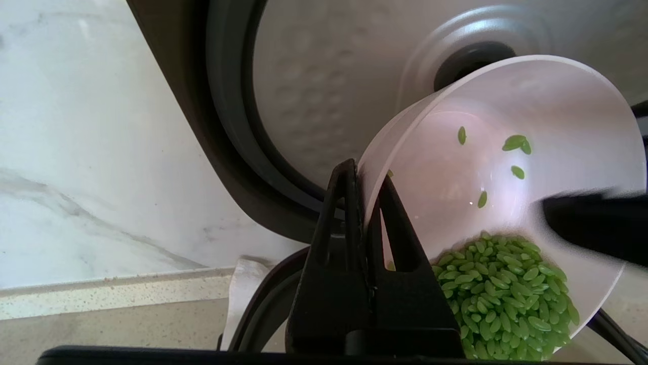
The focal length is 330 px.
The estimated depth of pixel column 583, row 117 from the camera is 14 cm.
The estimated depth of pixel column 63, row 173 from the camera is 33 cm.
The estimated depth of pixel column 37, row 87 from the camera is 29 cm.
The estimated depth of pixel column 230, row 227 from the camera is 39 cm.
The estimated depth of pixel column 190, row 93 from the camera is 15 cm.
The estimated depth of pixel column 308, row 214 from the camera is 22 cm.
